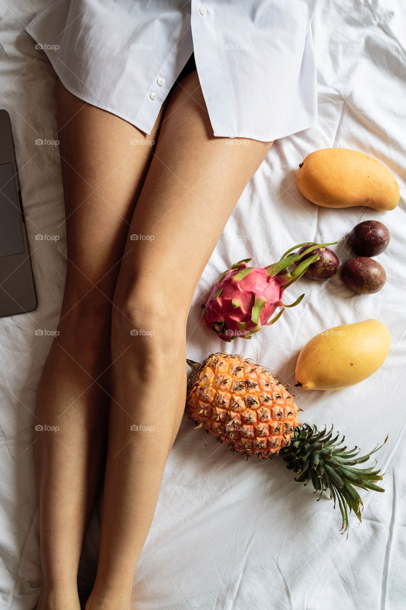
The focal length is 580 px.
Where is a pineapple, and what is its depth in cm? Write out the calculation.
Position in the image: (273, 427)
Edges: (188, 363), (381, 491)
Size in pixels = √((381 - 188)² + (491 - 363)²) = 232 px
Real size ≈ 29.6 cm
Distance from the camera = focal length × real size / size in pixels = 580 × 29.6 / 232 = 74.0 cm
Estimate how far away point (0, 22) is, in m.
0.806
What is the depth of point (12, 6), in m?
0.804
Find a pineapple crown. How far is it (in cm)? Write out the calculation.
Position in the image: (331, 468)
Edges: (294, 436), (362, 504)
Size in pixels = √((362 - 294)² + (504 - 436)²) = 96 px
Real size ≈ 12.5 cm
Distance from the camera = focal length × real size / size in pixels = 580 × 12.5 / 96 = 75.5 cm
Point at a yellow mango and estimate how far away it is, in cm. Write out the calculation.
Position in the image: (346, 180)
Edges: (299, 170), (399, 191)
Size in pixels = √((399 - 299)² + (191 - 170)²) = 102 px
Real size ≈ 14.4 cm
Distance from the camera = focal length × real size / size in pixels = 580 × 14.4 / 102 = 81.9 cm
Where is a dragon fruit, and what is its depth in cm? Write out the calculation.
Position in the image: (253, 295)
Edges: (208, 327), (336, 241)
Size in pixels = √((336 - 208)² + (327 - 241)²) = 154 px
Real size ≈ 20.3 cm
Distance from the camera = focal length × real size / size in pixels = 580 × 20.3 / 154 = 76.5 cm
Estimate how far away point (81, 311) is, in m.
0.733
